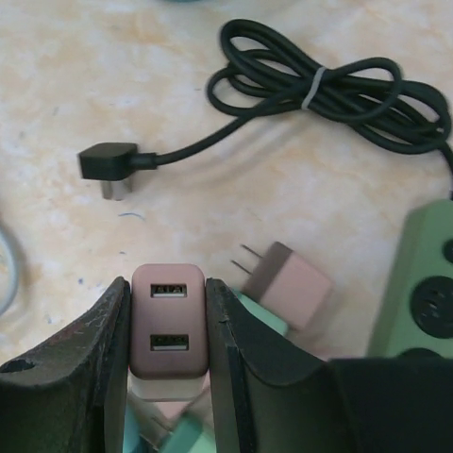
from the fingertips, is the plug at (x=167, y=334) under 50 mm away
Yes
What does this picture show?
A dark gripper holds a pink USB charger above a light surface with a tied black cable, a pink plug and a green object with round sockets.
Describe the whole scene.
A gripper at the bottom of the view holds a pink block with two USB ports over a pale, marbled surface. A coiled black cable with a black connector lies above it, and another pink plug with two prongs rests nearby. Part of a green object with dark round sockets shows at the right edge, and more pink and green pieces lie under the gripper.
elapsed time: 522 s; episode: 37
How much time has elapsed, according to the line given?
The elapsed time is 522 s.
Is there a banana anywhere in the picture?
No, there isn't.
